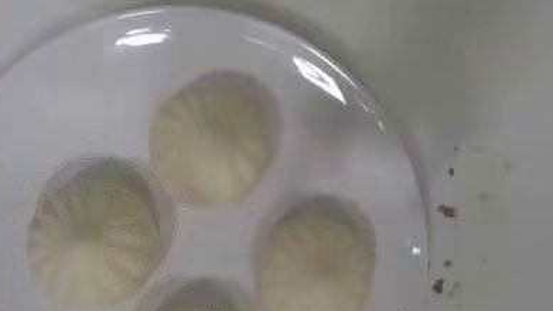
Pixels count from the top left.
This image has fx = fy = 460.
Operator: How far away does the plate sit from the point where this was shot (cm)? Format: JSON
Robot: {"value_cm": 27.6}
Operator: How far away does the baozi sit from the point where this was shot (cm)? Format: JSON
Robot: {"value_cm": 30.9}
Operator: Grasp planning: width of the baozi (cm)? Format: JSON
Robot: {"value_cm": 9.2}
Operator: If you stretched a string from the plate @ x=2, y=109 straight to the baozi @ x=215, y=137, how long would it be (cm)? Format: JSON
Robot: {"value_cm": 12.8}
